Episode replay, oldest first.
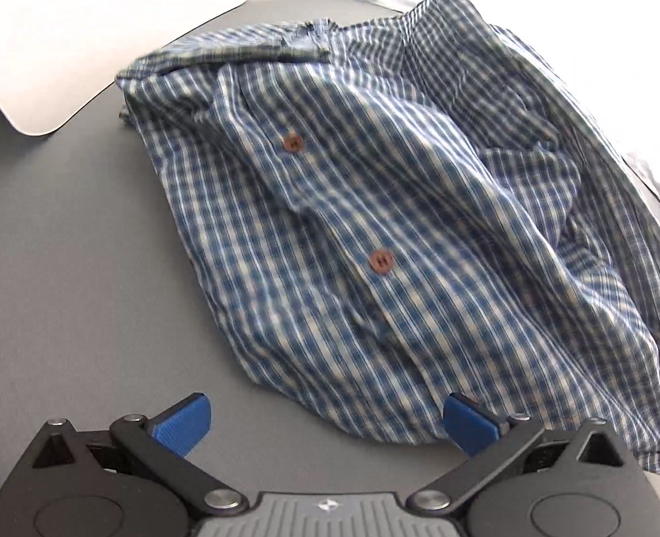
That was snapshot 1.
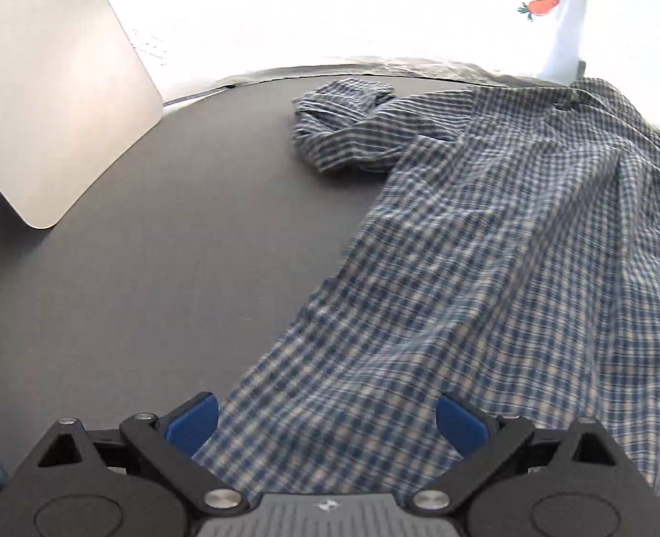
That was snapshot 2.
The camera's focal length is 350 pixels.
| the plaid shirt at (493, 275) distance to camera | 217 mm |
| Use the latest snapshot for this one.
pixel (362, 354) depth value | 204 mm |
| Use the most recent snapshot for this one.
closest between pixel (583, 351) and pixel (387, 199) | pixel (583, 351) |
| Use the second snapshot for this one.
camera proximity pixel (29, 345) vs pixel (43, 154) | pixel (29, 345) |
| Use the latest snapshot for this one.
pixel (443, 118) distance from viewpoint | 378 mm |
